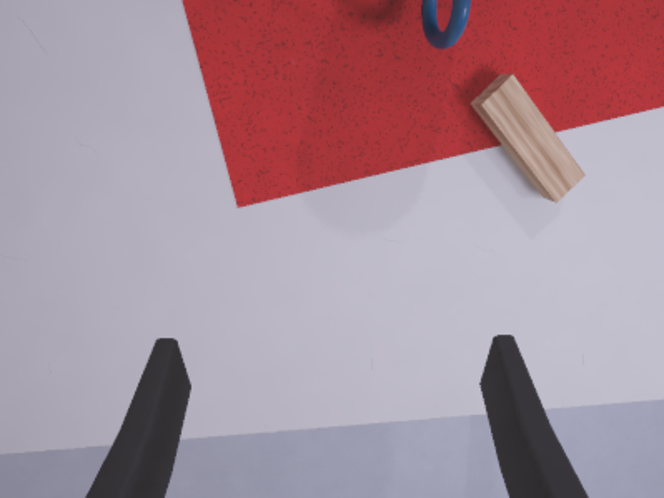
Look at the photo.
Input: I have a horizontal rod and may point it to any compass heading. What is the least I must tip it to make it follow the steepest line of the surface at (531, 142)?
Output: roughly 0°
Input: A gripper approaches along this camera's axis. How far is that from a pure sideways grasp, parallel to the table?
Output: roughly 70°
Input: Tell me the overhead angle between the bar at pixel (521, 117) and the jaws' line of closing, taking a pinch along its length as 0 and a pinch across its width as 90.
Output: roughly 47°
